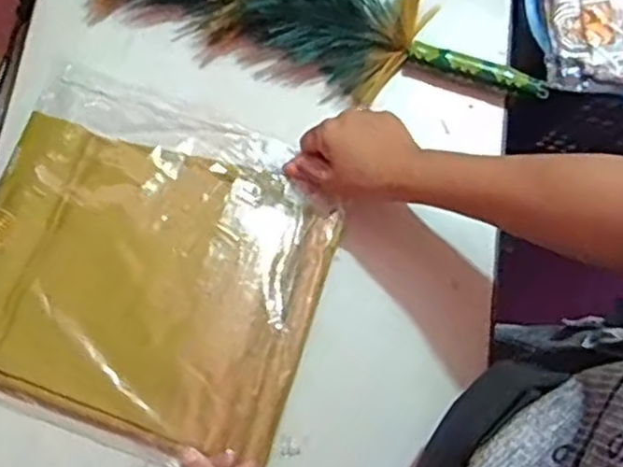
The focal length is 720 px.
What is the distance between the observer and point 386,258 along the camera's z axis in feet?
1.99

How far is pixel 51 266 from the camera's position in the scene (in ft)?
1.89

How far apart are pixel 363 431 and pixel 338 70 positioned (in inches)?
12.47

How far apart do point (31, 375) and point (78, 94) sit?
247mm

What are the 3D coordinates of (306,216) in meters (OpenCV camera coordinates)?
(-0.004, -0.015, 0.605)

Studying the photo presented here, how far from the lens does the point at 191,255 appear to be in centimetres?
58.6

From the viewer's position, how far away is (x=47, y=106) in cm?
62.7

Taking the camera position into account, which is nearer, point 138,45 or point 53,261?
point 53,261

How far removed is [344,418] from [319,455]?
37mm

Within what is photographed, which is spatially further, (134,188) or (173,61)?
(173,61)

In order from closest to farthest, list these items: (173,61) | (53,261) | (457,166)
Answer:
1. (457,166)
2. (53,261)
3. (173,61)

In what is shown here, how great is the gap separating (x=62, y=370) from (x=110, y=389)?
42mm

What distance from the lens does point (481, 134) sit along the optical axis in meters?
0.64

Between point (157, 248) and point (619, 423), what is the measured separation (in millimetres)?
377

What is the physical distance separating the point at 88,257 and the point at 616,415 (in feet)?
1.35

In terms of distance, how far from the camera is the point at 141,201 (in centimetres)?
59.3

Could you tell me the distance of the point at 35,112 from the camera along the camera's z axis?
0.62 meters

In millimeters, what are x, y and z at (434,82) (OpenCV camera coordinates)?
(111, -136, 648)

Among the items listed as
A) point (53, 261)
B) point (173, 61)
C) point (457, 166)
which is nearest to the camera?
point (457, 166)

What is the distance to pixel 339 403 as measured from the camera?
62.0 cm

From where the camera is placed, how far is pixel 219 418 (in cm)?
55.5

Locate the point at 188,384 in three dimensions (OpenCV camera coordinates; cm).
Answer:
(-9.7, 11.8, 56.1)
